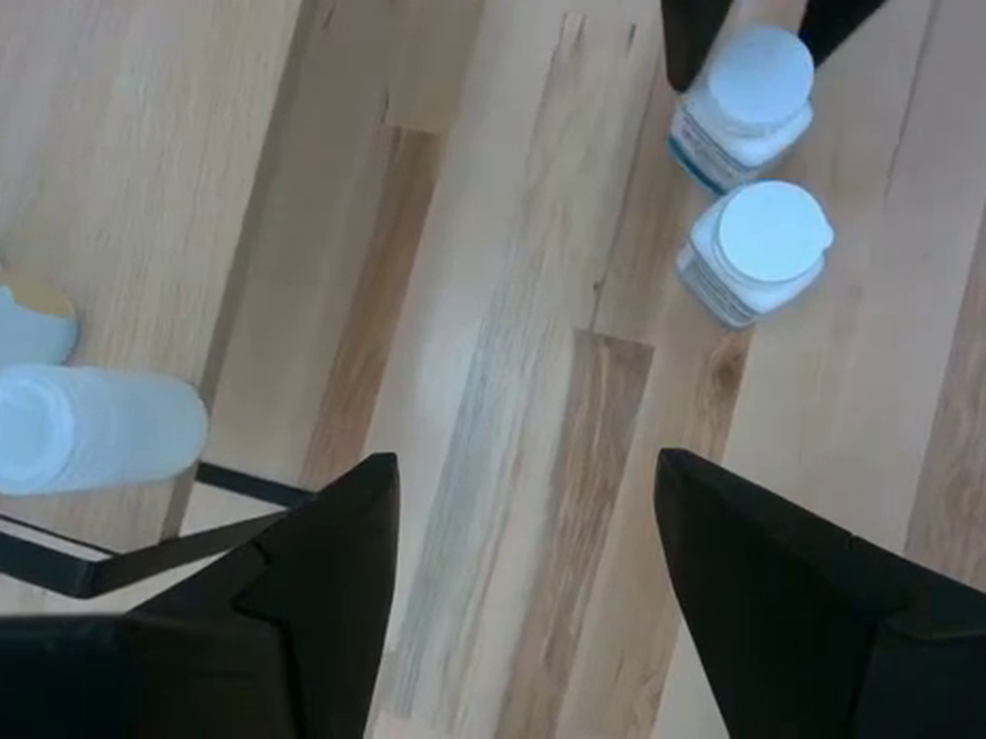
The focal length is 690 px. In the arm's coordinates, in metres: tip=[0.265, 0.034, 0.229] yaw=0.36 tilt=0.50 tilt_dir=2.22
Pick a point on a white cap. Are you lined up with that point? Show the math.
White cap: pixel (776, 232)
Going straight down, the gripper lands at: (559, 463)
Offset right in the picture ≈ 0.086 m
Offset up in the picture ≈ 0.088 m
Picture right, in the arm's axes = (cos(yaw), sin(yaw)) = (cos(0.36), sin(0.36)) = (0.936, 0.352)
Picture up, in the arm's axes = (-sin(yaw), cos(yaw)) = (-0.352, 0.936)
Move = offset right * picture right + offset up * picture up = 0.086 * (0.936, 0.352) + 0.088 * (-0.352, 0.936) = (0.050, 0.113) m
New position = tip + move = (0.265, 0.034) + (0.050, 0.113) = (0.315, 0.147) m
Distance to move = sqrt(0.050^2 + 0.113^2) = 0.124 m
Lined up (within 0.02 m)? 0.124 >= 0.02, so no
